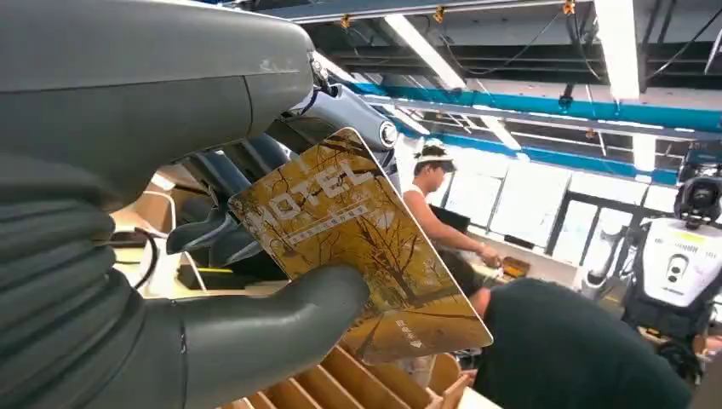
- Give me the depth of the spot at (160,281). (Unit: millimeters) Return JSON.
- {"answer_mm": 493}
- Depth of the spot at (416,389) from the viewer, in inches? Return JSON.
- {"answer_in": 10.5}
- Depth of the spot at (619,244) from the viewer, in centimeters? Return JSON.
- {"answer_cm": 163.2}
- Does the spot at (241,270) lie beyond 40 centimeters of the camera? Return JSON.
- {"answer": true}
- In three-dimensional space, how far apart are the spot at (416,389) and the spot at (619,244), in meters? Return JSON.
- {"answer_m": 1.756}
